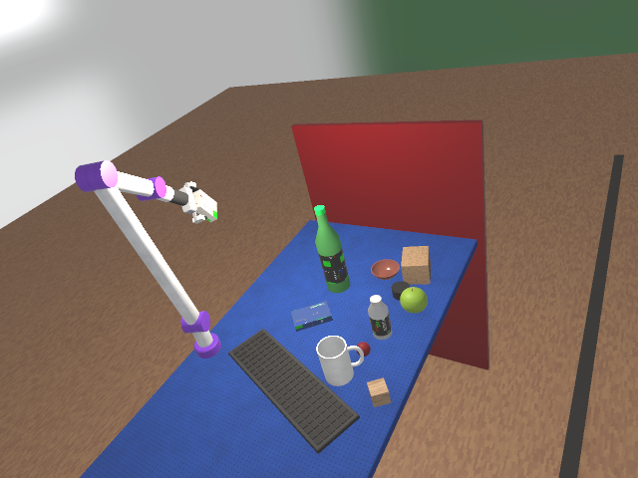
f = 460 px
pixel <374, 270> range from camera	152 centimeters.
range to the mug seen at <339, 364>	116 centimeters.
the block seen at <379, 392> depth	111 centimeters.
